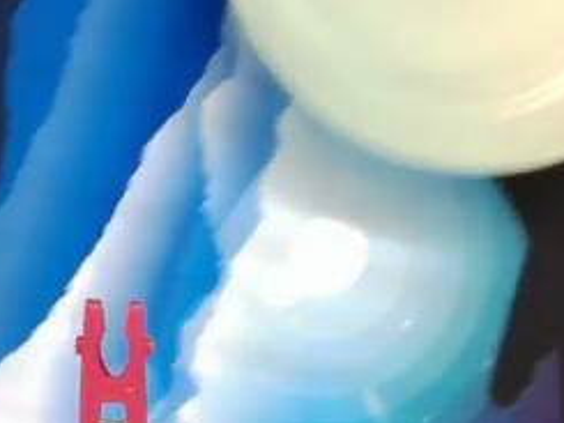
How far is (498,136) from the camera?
392mm

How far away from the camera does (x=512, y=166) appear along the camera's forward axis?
0.39 meters

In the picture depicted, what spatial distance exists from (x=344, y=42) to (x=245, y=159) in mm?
55

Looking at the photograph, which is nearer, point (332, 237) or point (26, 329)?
point (26, 329)

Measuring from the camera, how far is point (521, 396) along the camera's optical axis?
42.7 cm

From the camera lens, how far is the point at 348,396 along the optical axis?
1.336 feet

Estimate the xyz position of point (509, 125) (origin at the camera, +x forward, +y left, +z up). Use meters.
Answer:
(0.396, -0.082, 0.031)

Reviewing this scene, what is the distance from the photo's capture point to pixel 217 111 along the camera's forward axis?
0.38 m

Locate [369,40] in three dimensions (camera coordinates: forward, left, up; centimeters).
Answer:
(38.6, -3.1, 6.2)

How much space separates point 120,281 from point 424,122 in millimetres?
124

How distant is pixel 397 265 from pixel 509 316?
50 mm

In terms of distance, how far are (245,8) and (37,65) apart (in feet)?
0.25

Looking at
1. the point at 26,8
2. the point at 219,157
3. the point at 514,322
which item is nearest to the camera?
the point at 26,8

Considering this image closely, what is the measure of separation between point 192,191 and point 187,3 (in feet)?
0.23

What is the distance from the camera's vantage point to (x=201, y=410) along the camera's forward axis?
1.284ft

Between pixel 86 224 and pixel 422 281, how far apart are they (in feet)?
0.43

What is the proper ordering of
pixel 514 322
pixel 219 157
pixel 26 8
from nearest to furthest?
pixel 26 8, pixel 219 157, pixel 514 322

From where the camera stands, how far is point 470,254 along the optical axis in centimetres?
41.6

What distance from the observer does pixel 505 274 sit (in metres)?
0.42

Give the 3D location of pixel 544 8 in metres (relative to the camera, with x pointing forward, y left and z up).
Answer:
(0.409, -0.097, 0.076)

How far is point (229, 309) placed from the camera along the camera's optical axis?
391 millimetres

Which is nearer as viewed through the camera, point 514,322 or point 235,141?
point 235,141

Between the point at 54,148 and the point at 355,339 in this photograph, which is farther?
the point at 355,339
